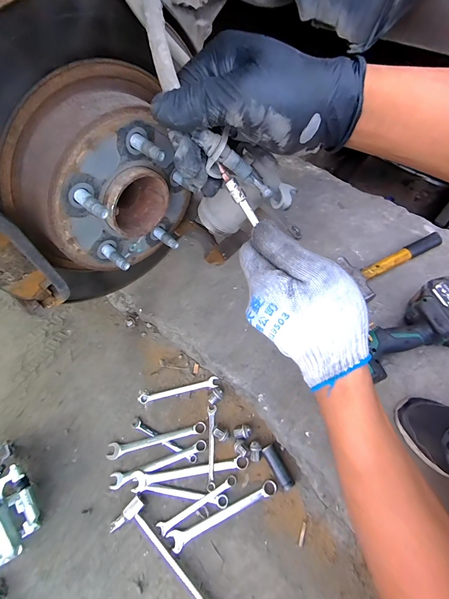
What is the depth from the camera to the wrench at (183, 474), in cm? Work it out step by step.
Edges: (137, 484), (248, 460)
Actual size across the line of sight ≈ 22.1 cm
Size in pixels = √((248 - 137)² + (484 - 460)²) = 114 px
Focal length ≈ 290 px
Distance from the camera = focal length · actual size / size in pixels = 290 · 22.1 / 114 = 56.2 cm
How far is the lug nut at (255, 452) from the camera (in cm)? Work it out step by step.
Edges: (255, 440), (255, 462)
Actual size across the line of sight ≈ 4.3 cm
Size in pixels = 462 - 440 = 22 px
Distance from the camera = focal length · actual size / size in pixels = 290 · 4.3 / 22 = 56.7 cm
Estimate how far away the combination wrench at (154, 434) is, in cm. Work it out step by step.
Edges: (134, 422), (180, 451)
Actual size across the line of sight ≈ 11.2 cm
Size in pixels = √((180 - 134)² + (451 - 422)²) = 54 px
Distance from the camera = focal length · actual size / size in pixels = 290 · 11.2 / 54 = 60.1 cm
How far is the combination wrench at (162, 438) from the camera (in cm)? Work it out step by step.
Edges: (106, 456), (206, 426)
Actual size across the line of sight ≈ 21.2 cm
Size in pixels = √((206 - 106)² + (456 - 426)²) = 104 px
Distance from the camera = focal length · actual size / size in pixels = 290 · 21.2 / 104 = 59.1 cm
